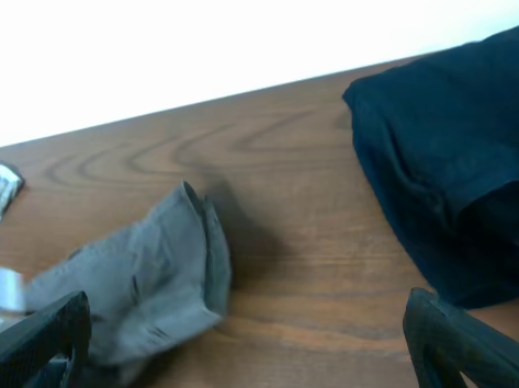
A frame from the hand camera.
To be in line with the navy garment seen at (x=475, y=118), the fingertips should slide 18.4 cm right.
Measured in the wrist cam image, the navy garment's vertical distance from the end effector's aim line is 0.5 cm up.
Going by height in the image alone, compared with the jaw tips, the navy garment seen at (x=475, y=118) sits higher.
